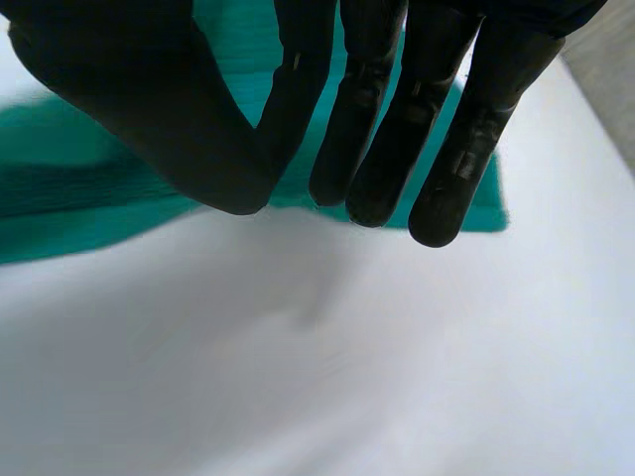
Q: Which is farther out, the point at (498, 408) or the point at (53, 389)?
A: The point at (498, 408).
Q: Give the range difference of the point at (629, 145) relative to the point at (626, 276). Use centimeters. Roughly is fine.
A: 10 cm.
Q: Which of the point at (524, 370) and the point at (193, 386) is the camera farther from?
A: The point at (524, 370).
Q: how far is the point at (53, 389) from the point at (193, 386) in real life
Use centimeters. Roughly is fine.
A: 6 cm.
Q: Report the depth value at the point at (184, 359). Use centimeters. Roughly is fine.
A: 20 cm.
